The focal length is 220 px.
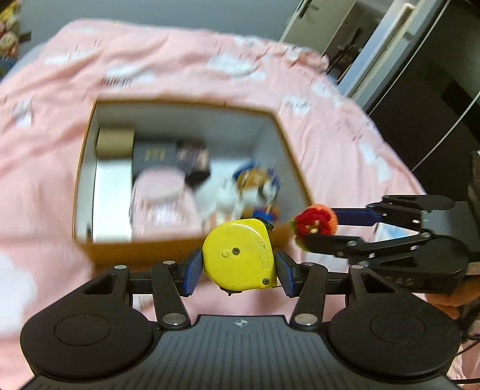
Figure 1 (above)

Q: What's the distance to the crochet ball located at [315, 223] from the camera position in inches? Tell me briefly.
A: About 8.0 inches from the camera.
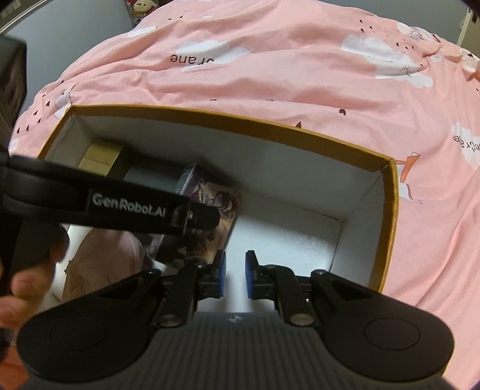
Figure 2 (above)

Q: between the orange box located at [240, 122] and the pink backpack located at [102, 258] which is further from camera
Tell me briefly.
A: the pink backpack
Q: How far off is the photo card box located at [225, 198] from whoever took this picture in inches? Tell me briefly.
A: I'd say 8.1 inches.
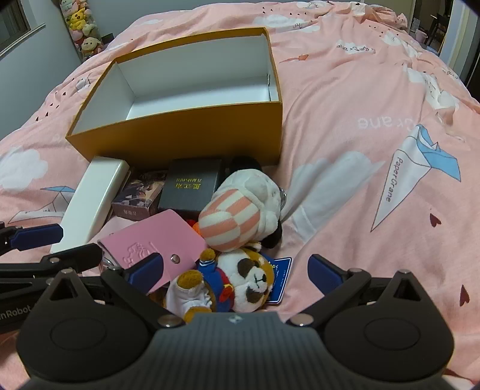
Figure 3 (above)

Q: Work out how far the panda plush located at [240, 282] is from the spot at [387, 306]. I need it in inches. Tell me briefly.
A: It's about 6.5 inches.
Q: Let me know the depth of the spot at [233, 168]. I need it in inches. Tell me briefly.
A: The spot at [233, 168] sits about 11.0 inches away.
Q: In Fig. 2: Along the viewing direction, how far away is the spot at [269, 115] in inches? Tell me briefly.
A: Around 10.8 inches.
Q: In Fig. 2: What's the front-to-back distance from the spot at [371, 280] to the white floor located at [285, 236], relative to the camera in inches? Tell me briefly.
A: 4.5 inches more distance.
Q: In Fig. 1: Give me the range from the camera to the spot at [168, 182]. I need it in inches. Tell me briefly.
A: Depth: 11.6 inches.
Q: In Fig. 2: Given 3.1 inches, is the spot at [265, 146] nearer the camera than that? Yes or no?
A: No
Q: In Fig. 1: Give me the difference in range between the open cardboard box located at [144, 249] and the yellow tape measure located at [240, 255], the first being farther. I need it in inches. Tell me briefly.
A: Roughly 3.2 inches farther from the camera.
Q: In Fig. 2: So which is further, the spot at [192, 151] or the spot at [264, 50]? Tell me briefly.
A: The spot at [264, 50] lies farther out.
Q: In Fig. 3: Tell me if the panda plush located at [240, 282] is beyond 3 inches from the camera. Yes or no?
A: Yes
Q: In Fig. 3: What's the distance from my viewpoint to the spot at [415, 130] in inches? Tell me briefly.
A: 7.6 inches from the camera.
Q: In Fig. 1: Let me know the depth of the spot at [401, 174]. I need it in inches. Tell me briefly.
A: 22.7 inches, roughly.
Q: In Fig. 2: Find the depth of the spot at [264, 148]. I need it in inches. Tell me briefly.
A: It's about 5.8 inches away.
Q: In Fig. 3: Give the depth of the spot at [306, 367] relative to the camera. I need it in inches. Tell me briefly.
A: Somewhere near 1.5 inches.
